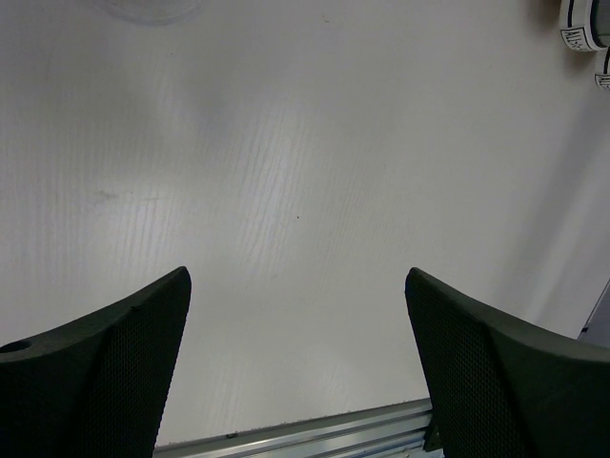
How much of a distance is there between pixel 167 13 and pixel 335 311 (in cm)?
26.3

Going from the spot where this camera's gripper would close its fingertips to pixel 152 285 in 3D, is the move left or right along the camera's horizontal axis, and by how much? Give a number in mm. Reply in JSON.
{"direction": "left", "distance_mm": 47}

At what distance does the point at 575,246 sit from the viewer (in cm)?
50.1

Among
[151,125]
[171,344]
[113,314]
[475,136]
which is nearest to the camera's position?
[113,314]

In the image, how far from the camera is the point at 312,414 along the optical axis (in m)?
0.388

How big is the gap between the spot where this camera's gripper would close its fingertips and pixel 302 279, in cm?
16.9

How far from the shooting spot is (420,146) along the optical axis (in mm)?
319

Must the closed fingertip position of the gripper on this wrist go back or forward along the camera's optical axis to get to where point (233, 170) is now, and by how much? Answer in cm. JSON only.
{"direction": "forward", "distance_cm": 10.7}

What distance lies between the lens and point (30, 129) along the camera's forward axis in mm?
199

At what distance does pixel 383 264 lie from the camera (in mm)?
352

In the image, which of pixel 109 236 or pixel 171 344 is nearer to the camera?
pixel 171 344

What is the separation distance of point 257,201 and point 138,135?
8.9 centimetres

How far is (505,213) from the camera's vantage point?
1.328 feet

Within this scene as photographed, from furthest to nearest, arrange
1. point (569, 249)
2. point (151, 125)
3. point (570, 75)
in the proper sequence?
point (569, 249) > point (570, 75) > point (151, 125)

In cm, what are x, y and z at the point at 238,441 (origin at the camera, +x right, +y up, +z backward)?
(-6.4, -20.1, -35.6)

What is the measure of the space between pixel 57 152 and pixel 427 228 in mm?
301

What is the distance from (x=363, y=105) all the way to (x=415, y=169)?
0.260 ft

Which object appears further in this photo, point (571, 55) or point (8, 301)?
point (571, 55)

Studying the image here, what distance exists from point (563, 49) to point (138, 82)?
0.378 metres

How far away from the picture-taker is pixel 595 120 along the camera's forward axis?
41.5cm

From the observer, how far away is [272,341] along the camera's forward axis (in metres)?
0.328

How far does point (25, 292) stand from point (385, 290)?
0.941 ft

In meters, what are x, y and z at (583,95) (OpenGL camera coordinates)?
(0.293, 0.142, -0.390)

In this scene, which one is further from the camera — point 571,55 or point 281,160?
point 571,55

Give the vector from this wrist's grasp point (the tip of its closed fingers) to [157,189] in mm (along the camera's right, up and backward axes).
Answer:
(-92, 45, -90)

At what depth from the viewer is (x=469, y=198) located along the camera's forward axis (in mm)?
370

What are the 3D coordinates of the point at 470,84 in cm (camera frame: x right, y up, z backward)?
(14.1, 12.5, -31.8)
